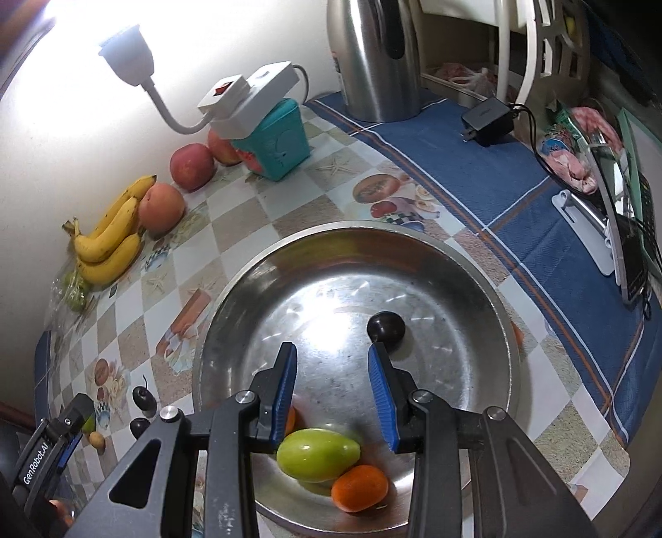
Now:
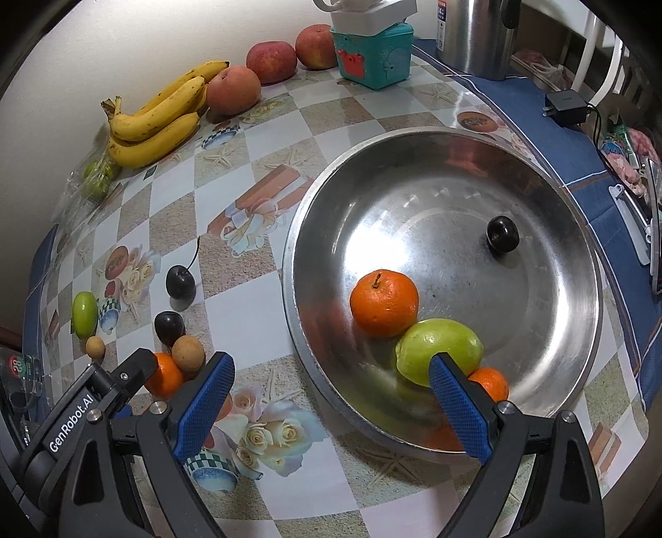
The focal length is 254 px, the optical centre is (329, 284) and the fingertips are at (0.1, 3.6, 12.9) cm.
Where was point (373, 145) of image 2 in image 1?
[254, 267]
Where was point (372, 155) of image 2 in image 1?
[254, 278]
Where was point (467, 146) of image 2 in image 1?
[347, 238]
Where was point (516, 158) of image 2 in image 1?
[401, 235]
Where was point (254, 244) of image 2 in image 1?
[186, 365]
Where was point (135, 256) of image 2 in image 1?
[113, 369]
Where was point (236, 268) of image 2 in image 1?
[177, 384]
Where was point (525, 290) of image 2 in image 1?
[421, 378]
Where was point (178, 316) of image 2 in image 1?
[146, 422]
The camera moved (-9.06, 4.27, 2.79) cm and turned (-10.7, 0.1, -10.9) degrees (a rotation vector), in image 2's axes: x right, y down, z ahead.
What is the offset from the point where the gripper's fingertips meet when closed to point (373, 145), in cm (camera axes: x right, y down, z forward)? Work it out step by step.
In image 1: (254, 267)
Lens distortion: too large to triangulate
Depth by eye: about 16.4 cm
Right of the camera: about 3.2 cm
Down from the camera: about -10.2 cm
From the fingertips = (right, down, depth) - fingertips = (3.2, -10.2, 16.4) - (0.1, 3.6, 12.9) = (3.1, -13.8, 3.5) cm
Between the fingers? no
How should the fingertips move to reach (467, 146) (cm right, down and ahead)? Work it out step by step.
In image 1: (347, 238)
Lens distortion: too large to triangulate
Depth by eye: about 16.1 cm
Right of the camera: about 11.2 cm
Down from the camera: about -11.2 cm
From the fingertips = (right, down, depth) - fingertips = (11.2, -11.2, 16.1) - (0.1, 3.6, 12.9) = (11.1, -14.8, 3.2) cm
Between the fingers? no
